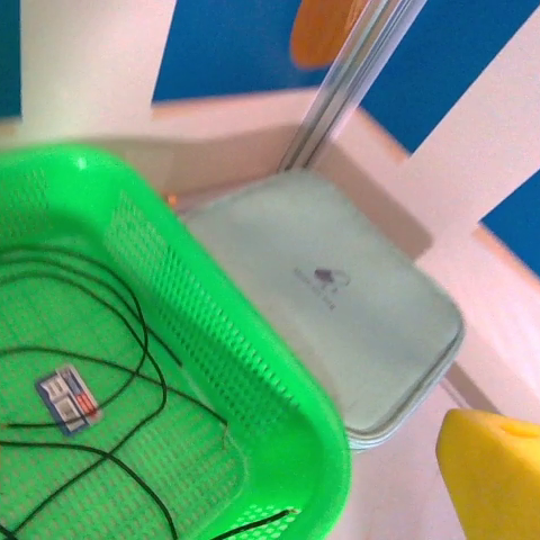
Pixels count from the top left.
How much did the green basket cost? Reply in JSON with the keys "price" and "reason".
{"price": null, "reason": "The photo doesn't show what the basket cost."}
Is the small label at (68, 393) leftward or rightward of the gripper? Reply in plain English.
Left!
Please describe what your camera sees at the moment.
A bright green plastic basket with perforated sides sits on a pale surface, holding thin dark cables and a small red, white and blue item with a barcode. Next to it lies a pale grey-green case with rounded corners and a small dark logo. Behind them are a metallic post, pale uprights and blue areas, and something yellow pokes in at the lower right.
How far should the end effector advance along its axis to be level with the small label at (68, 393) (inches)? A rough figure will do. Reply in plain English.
8 inches from the fingertips.
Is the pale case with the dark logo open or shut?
It looks shut.
